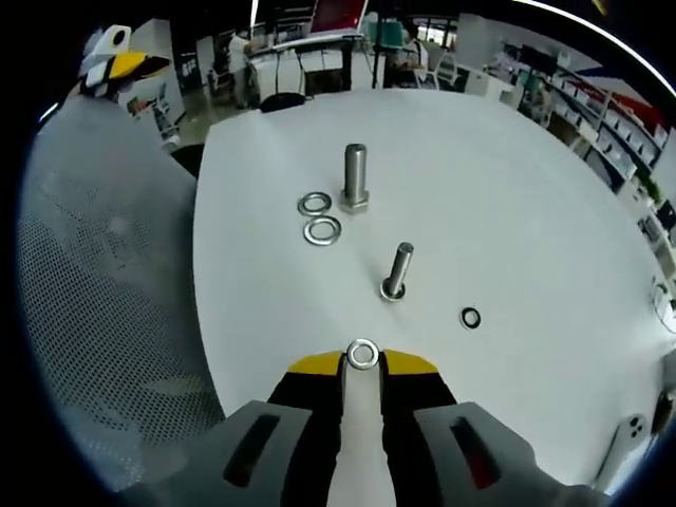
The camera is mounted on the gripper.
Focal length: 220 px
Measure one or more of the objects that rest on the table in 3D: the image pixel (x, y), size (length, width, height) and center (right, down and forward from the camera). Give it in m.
1. silver metal bolt: [393, 287], [0.019, 0.012, 0.057], [0.041, 0.016, 0.146] m

